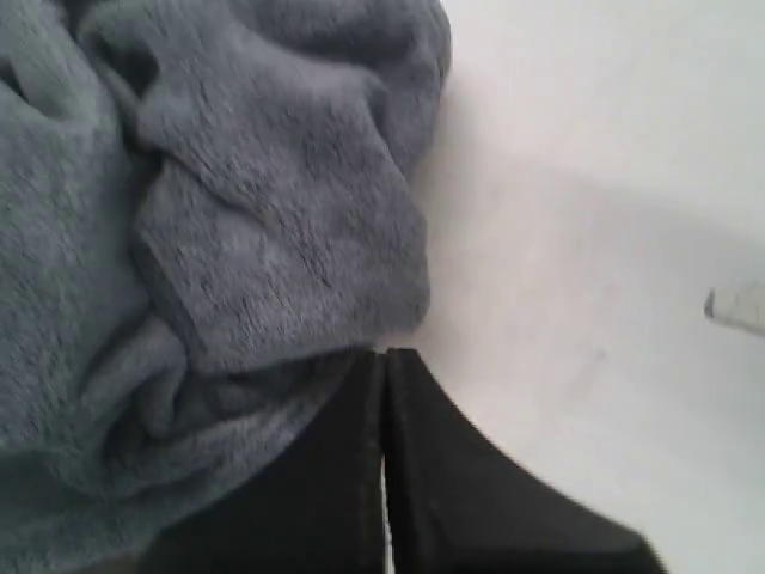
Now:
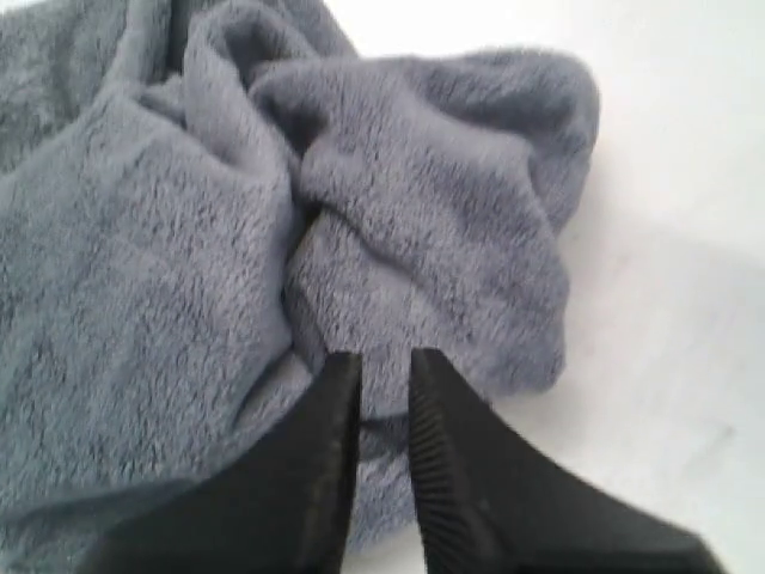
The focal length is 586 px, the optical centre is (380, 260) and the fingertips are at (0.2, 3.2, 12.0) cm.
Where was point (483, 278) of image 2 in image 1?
[331, 218]
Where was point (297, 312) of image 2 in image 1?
[148, 271]
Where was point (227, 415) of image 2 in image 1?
[69, 381]
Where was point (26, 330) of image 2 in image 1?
out of view
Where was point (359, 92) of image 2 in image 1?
[180, 24]
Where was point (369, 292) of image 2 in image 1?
[219, 242]
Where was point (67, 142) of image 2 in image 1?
out of view
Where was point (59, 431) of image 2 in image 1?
out of view
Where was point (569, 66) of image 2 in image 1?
out of view
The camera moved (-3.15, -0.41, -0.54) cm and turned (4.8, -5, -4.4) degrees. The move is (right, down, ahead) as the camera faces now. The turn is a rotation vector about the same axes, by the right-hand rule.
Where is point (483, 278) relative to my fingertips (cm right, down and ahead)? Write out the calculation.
Same point in image 1: (331, 218)
Lens distortion: small
Without the rotation = (331, 218) rotated by (-4.8, 5, 4.4) degrees = (384, 266)
Disparity in x = 384 - 483 = -99 px
Pixels from centre = 384 - 380 = 4 px
Depth = (focal length * move right - pixels from centre * move ahead) / disparity = (586 * (-3.15) - 4 * (-0.54)) / (-99) = (-1845.9 - (-2.16)) / (-99) = -1843.74 / (-99) = 18.6 cm
Right of the camera = (x - centre x) * depth / focal length = (483 - 380) * 18.6 / 586 = 3.3 cm
Down from the camera = (y - centre y) * depth / focal length = (278 - 260) * 18.6 / 586 = 0.6 cm
Offset = (right, down, depth) - fingertips = (3.3, 0.6, 18.6) - (0.2, 3.2, 12.0) = (3.1, -2.6, 6.6) cm
Would closing now pinch that exact spot? no
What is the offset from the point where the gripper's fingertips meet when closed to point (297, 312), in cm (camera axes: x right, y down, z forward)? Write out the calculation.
Same point in image 1: (148, 271)
Lens distortion: small
Without the rotation = (148, 271) rotated by (-4.8, 5, 4.4) degrees = (203, 304)
Disparity in x = 203 - 297 = -94 px
Pixels from centre = 203 - 380 = -177 px
Depth = (focal length * move right - pixels from centre * move ahead) / disparity = (586 * (-3.15) - (-177) * (-0.54)) / (-94) = (-1845.9 - 95.58) / (-94) = -1941.48 / (-94) = 20.7 cm
Right of the camera = (x - centre x) * depth / focal length = (297 - 380) * 20.7 / 586 = -2.9 cm
Down from the camera = (y - centre y) * depth / focal length = (312 - 260) * 20.7 / 586 = 1.8 cm
Offset = (right, down, depth) - fingertips = (-2.9, 1.8, 20.7) - (0.2, 3.2, 12.0) = (-3.1, -1.4, 8.7) cm
Would closing now pinch that exact spot? no
